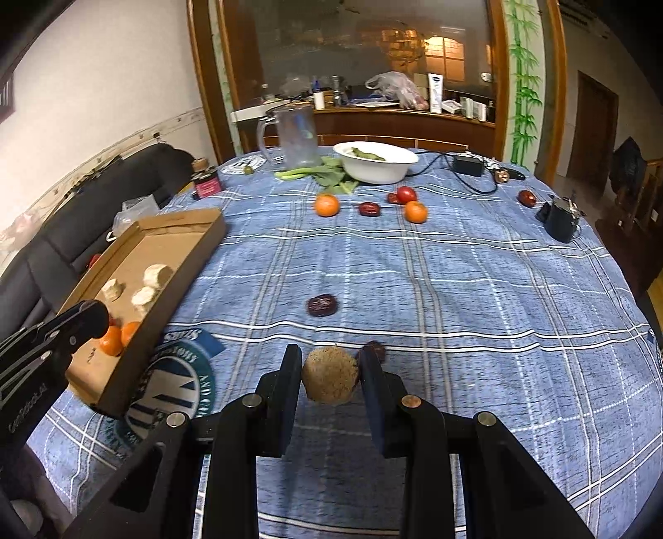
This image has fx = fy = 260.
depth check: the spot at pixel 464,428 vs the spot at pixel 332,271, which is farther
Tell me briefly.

The spot at pixel 332,271.

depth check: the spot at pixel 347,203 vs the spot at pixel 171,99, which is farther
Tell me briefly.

The spot at pixel 171,99.

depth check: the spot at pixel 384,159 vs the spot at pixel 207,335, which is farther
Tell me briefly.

The spot at pixel 384,159.

